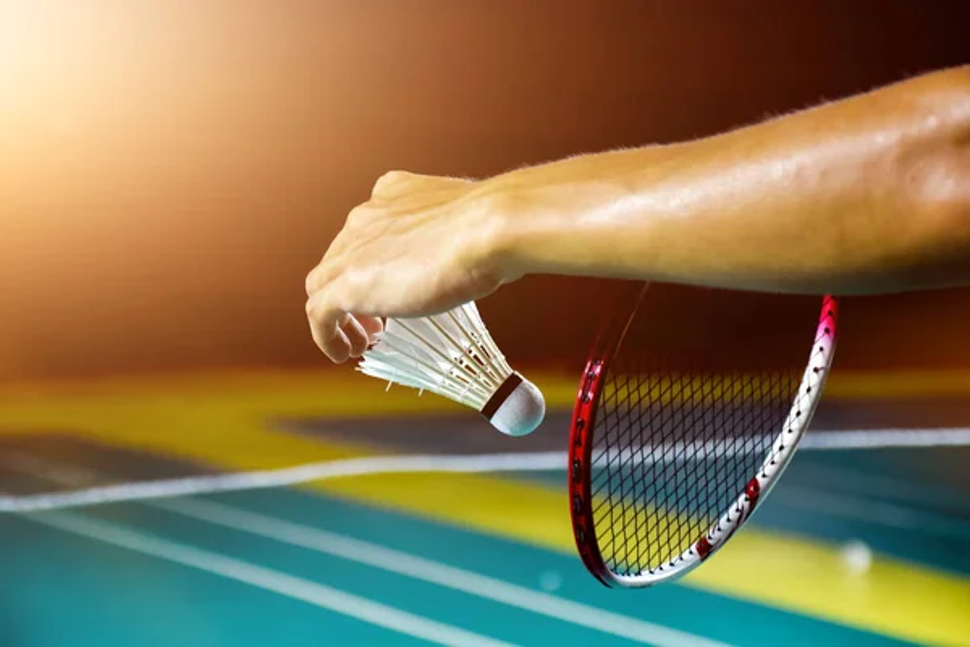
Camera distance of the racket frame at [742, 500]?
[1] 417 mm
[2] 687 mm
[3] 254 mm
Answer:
[2]
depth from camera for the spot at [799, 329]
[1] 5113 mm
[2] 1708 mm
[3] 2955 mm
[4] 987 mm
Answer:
[4]
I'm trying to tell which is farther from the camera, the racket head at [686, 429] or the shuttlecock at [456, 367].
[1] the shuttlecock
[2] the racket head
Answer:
[2]
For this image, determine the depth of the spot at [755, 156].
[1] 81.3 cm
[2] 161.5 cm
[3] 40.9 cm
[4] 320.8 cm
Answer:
[3]
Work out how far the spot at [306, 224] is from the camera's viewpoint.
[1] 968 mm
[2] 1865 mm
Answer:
[1]
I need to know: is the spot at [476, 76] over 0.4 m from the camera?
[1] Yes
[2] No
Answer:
[1]
